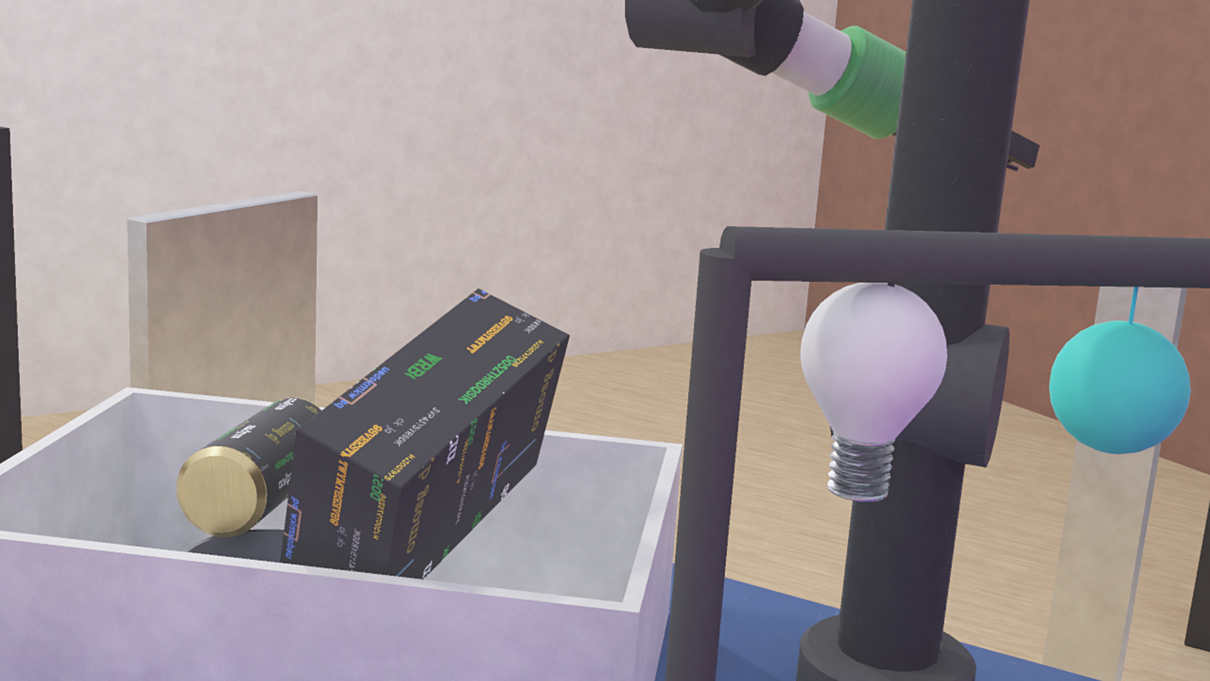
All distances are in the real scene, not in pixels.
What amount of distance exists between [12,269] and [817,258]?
1.024m

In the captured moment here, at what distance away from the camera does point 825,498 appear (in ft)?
12.132

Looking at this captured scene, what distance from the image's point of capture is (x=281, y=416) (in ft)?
2.914

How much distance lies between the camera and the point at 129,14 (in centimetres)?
381.6

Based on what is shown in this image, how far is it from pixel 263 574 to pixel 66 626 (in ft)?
0.366

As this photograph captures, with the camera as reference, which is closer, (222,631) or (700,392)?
(700,392)

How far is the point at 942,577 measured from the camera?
833 mm

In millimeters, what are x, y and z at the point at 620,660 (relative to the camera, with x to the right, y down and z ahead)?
(8, 155, 702)

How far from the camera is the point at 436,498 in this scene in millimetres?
747

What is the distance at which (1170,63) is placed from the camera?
13.358ft

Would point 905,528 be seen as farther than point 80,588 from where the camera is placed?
Yes

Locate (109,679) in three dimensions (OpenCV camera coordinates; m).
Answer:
(-0.254, 0.174, 0.742)

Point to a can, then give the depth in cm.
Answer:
(243,470), 80.8 cm

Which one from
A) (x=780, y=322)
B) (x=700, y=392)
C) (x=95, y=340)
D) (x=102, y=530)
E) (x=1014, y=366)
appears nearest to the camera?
(x=700, y=392)

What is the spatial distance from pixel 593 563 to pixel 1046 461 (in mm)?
3398

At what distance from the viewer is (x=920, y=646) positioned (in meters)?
0.837

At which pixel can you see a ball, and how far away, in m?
(1119, 387), 0.592 m

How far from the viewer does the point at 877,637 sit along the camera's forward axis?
2.742 ft

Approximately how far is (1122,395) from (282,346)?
290.0cm
